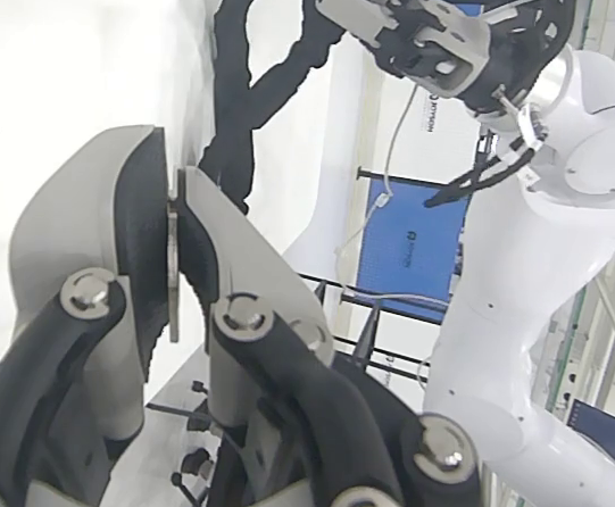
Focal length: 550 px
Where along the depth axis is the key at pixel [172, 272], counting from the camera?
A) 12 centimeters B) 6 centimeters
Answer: A
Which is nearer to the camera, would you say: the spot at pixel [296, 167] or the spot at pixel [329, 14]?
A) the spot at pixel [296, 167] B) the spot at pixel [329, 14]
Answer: B
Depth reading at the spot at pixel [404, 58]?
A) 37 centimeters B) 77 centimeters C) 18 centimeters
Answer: A
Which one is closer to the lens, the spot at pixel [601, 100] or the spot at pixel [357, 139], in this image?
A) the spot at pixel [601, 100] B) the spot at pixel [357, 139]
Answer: A
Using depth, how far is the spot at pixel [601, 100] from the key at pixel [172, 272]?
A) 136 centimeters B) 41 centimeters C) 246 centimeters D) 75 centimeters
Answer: B
